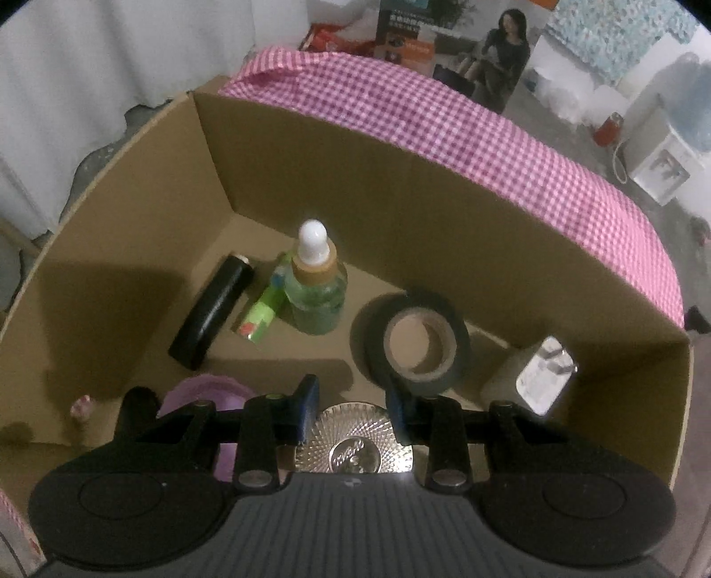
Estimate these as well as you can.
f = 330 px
From where the picture was taken, the spot at (523, 319) is about 17.9cm away.
The spot at (274, 181) appears at a camera distance of 17.5cm.
The camera sees the spot at (125, 186) at a depth of 12.2cm.
The estimated depth of the spot at (272, 89) from the camera is 28.0cm.
The distance of the spot at (272, 89) from the spot at (477, 142) is about 20.7cm.
